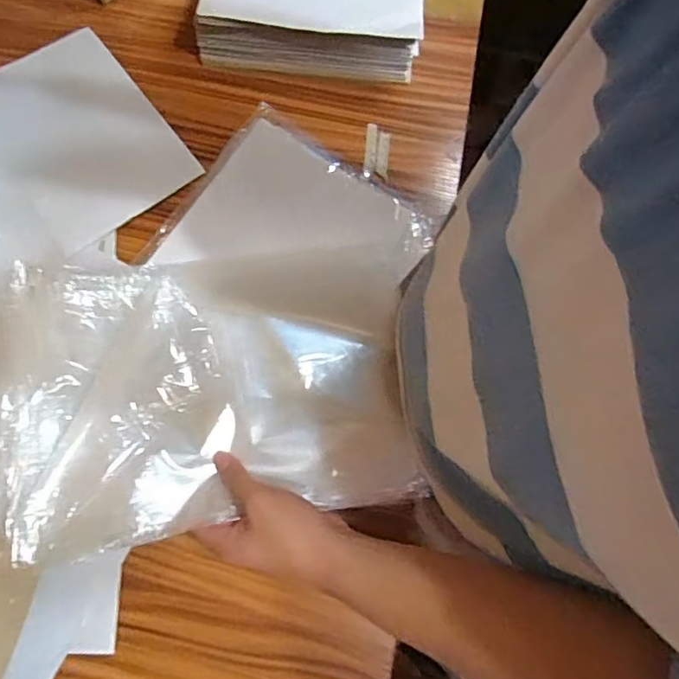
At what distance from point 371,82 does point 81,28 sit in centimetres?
36.3

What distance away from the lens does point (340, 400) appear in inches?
21.37

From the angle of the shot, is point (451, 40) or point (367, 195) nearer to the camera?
point (367, 195)

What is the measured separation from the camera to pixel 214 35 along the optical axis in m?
0.589

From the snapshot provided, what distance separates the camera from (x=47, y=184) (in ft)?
1.805

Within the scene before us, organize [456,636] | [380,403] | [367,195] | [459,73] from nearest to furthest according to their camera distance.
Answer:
[456,636] → [380,403] → [367,195] → [459,73]

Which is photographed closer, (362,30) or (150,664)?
(150,664)

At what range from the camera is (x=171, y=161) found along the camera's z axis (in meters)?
0.593

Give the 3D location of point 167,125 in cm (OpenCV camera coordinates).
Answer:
(-20.4, -25.2, 60.4)

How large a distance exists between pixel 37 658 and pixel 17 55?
63.9 centimetres

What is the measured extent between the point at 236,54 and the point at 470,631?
59.7cm

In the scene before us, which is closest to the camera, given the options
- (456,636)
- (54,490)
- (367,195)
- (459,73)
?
(456,636)

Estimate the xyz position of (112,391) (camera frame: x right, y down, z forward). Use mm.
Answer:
(-207, 45, 491)

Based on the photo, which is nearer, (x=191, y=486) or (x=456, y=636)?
(x=456, y=636)

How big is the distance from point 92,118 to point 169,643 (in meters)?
0.535

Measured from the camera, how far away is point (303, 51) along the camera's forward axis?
0.610 metres

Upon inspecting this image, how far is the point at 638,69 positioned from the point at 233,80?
51.9 centimetres

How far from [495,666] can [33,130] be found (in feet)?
2.075

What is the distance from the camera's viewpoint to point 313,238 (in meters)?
0.575

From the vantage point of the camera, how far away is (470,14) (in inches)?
27.01

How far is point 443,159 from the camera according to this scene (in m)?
0.636

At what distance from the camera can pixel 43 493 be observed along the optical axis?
462 millimetres

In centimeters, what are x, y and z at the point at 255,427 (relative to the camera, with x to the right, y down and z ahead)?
(-7.9, 7.6, 51.1)
